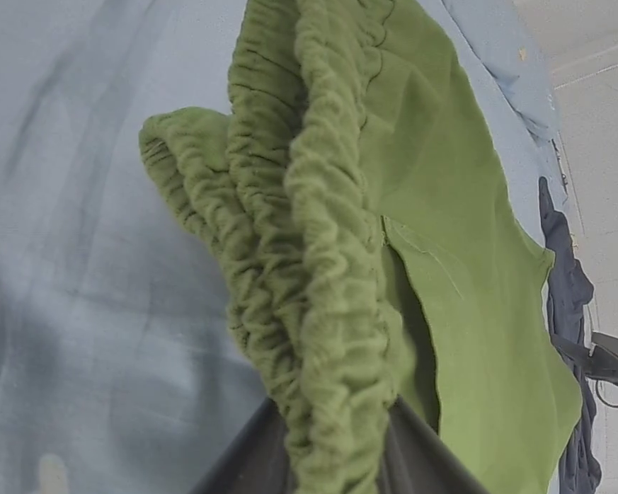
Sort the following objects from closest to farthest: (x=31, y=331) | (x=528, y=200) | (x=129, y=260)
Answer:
1. (x=31, y=331)
2. (x=129, y=260)
3. (x=528, y=200)

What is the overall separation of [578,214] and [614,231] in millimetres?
117

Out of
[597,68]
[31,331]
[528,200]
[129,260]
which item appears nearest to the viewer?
[31,331]

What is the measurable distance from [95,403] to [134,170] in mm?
67

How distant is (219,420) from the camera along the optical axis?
0.112 meters

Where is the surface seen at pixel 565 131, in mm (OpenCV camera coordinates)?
(828, -353, 977)

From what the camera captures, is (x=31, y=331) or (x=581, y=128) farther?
(x=581, y=128)

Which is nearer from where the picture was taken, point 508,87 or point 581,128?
point 508,87

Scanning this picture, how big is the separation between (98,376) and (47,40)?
98mm

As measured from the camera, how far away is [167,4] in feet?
0.390

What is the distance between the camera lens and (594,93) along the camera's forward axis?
2.959 feet

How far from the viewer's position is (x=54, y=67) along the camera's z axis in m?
0.088

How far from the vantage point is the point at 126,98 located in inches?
4.14

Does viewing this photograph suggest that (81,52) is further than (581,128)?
No

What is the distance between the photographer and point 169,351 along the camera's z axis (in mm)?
105

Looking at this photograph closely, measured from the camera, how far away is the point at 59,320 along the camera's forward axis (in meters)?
0.084

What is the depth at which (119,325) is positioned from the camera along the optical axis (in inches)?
3.79

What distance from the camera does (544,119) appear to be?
64.4 centimetres

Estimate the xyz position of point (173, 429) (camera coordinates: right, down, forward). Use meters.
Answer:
(-0.040, 0.054, 0.101)

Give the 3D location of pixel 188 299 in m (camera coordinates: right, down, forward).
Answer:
(-0.038, 0.017, 0.113)

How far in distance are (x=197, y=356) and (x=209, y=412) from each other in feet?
0.060

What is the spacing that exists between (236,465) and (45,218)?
0.076 m

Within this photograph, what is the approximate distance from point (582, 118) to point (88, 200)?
4.252 feet
